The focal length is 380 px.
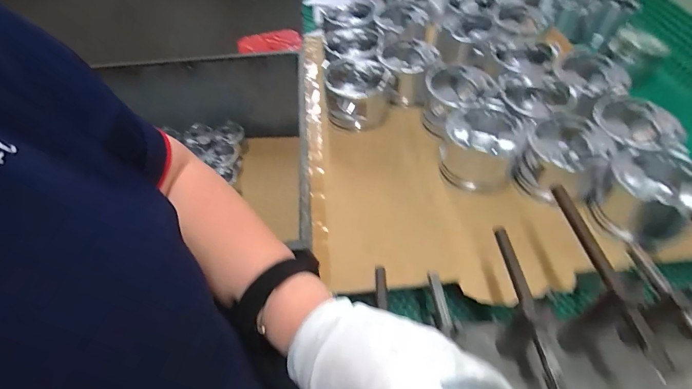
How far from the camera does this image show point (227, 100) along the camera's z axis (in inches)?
52.51

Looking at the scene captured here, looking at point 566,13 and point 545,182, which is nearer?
point 545,182

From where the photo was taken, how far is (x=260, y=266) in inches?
12.26

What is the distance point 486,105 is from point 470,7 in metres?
0.36

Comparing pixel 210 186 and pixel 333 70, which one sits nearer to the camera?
pixel 210 186

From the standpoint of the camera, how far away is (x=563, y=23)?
1011 mm

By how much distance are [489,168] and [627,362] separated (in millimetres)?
250

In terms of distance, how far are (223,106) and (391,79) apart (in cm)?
88.5

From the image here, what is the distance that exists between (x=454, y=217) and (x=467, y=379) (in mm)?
291

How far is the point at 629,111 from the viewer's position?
0.54m

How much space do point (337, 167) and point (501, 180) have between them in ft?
0.85

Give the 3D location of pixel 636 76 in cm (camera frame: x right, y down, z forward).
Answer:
(67.3, -27.3, 87.2)

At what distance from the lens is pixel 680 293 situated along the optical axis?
0.31 metres

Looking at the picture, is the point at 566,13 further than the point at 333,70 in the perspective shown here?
Yes

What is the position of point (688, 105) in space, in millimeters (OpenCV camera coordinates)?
(762, -198, 835)

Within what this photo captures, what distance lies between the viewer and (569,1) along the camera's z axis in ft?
3.42

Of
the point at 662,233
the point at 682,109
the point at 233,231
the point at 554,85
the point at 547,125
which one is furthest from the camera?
the point at 682,109

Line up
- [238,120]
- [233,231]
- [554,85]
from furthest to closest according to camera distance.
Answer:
[238,120]
[554,85]
[233,231]

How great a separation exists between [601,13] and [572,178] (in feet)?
2.56

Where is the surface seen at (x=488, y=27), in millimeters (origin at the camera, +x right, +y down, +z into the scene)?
(273, -321, 721)

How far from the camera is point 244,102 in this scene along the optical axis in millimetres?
1321

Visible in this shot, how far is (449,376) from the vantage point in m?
0.25

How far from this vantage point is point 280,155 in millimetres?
1387
